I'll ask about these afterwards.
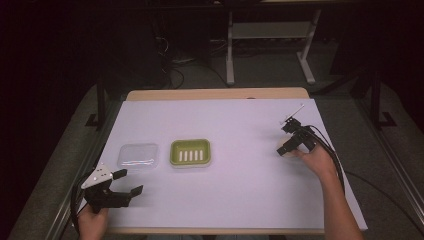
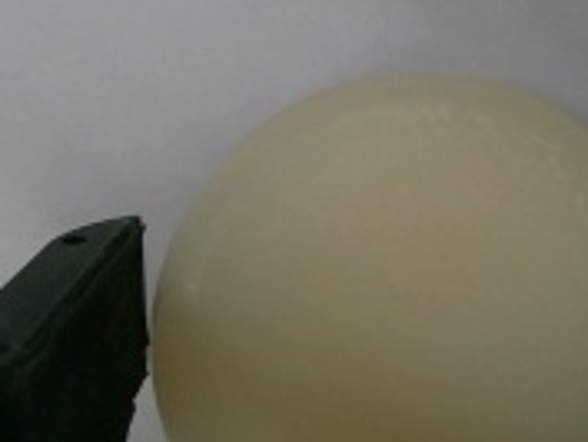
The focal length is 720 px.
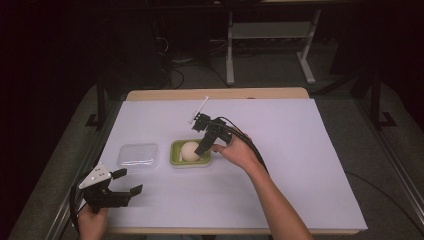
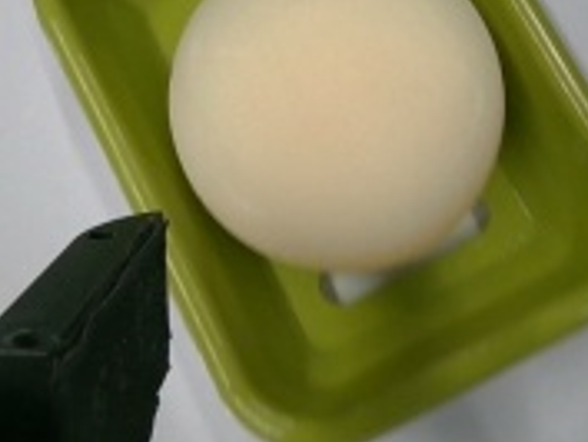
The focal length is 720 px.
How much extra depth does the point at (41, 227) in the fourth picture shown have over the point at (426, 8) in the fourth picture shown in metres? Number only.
0.055
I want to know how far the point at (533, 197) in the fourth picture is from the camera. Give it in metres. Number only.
0.158
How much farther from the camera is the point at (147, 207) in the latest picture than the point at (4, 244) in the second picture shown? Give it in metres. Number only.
0.031
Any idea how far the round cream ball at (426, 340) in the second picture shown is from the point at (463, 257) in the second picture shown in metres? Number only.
0.009
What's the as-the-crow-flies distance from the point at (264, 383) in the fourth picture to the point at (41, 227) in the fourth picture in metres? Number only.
0.080
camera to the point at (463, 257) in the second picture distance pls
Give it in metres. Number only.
0.073
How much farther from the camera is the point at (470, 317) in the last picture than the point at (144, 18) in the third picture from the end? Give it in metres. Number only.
0.035
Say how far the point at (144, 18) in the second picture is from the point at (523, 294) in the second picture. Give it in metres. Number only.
0.076
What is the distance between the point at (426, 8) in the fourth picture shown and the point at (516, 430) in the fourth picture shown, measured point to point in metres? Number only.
0.099
